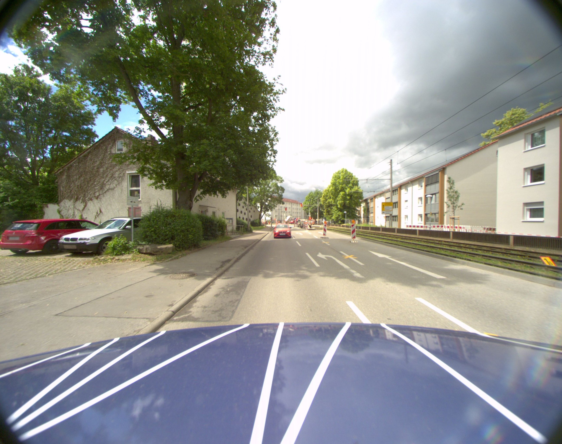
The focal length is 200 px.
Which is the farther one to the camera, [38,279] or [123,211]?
[123,211]

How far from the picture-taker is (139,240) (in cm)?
895

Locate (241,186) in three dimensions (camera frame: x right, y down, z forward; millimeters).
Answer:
(-2331, -2175, 11401)

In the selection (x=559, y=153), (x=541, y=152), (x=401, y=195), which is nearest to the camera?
(x=559, y=153)

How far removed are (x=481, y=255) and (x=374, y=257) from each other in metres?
5.46

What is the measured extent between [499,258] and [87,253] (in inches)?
683

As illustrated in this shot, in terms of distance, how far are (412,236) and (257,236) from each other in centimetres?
1583

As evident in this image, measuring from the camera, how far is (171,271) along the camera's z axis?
21.5 ft

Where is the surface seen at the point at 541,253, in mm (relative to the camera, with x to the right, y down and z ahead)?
(12414, 1429, 9458)

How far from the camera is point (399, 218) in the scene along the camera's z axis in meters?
36.8

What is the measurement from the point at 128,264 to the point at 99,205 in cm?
1247

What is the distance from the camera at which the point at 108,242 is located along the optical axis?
8771 mm

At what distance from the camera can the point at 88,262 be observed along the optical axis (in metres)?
7.54

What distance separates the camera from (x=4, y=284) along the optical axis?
5.15m

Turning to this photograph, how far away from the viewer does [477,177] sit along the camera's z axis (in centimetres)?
2340

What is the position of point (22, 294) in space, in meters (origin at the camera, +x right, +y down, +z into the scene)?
(-5.89, 1.59, 4.47)

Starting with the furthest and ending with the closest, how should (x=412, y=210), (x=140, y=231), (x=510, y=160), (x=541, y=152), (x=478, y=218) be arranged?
(x=412, y=210)
(x=478, y=218)
(x=510, y=160)
(x=541, y=152)
(x=140, y=231)

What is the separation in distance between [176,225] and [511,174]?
964 inches

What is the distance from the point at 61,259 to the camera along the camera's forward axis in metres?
8.26

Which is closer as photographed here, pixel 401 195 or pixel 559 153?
pixel 559 153

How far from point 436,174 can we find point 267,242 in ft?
80.0

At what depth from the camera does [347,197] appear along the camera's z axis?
57.4 m

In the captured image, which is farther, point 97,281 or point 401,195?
point 401,195
